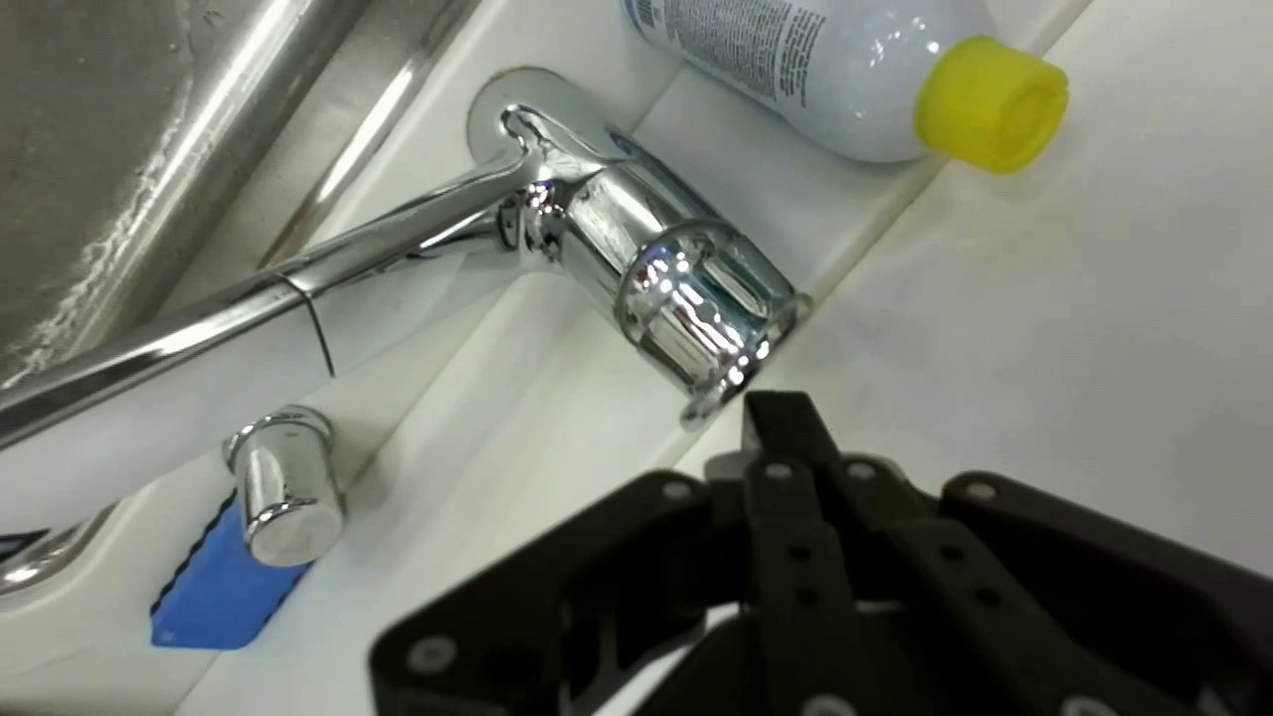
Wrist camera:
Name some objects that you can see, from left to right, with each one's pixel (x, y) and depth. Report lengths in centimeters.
stainless steel sink: [136, 136], 38.8 cm
blue sponge: [220, 598], 39.5 cm
metal cylinder: [290, 504], 33.3 cm
chrome faucet: [560, 188], 26.2 cm
metal cylinder: [699, 301], 22.2 cm
white bottle: [873, 81], 22.2 cm

